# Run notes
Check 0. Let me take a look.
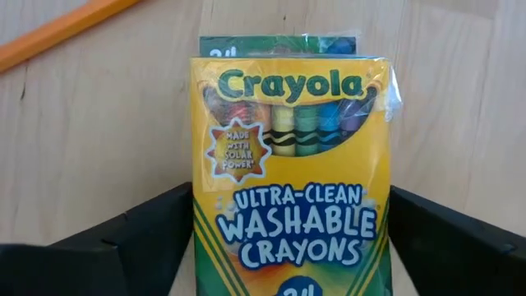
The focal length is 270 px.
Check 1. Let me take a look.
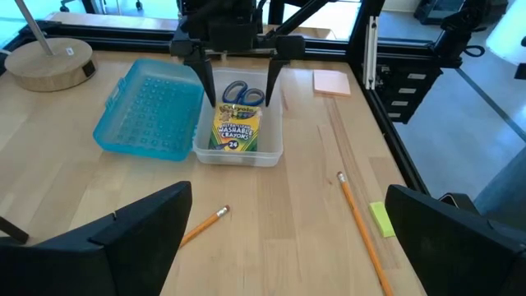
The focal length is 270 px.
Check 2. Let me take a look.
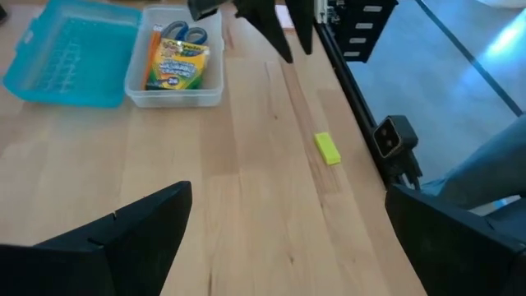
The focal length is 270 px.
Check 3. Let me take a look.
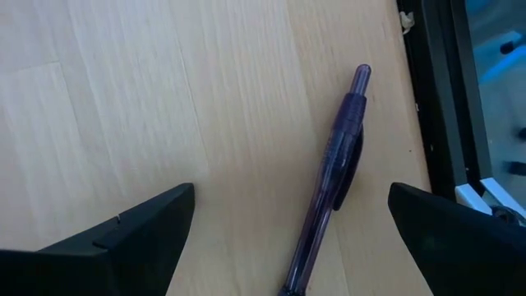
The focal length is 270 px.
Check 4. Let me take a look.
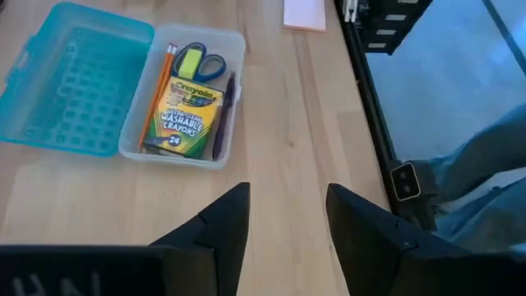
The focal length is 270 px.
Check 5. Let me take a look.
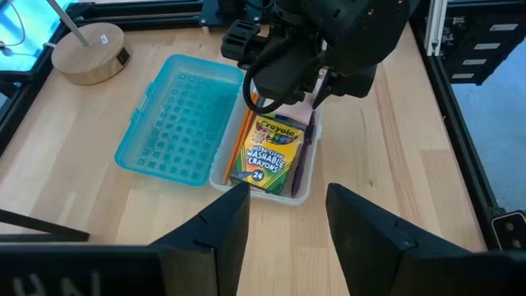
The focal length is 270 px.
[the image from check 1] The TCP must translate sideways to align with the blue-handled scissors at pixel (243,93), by 54 mm to the left.
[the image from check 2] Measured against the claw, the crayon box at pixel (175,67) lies left.
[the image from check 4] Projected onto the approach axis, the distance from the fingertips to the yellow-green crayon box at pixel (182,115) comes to 234 mm.
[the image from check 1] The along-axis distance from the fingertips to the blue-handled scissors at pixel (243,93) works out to 423 mm.
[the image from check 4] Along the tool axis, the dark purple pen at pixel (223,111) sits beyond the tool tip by 268 mm.
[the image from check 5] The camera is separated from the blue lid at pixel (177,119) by 430 mm.
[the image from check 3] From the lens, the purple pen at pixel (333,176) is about 105 mm away.
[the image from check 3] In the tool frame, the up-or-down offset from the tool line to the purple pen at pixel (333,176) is 10 mm up.
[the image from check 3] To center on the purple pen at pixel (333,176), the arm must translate right.
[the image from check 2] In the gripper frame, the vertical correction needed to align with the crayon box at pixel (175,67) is 37 mm up.
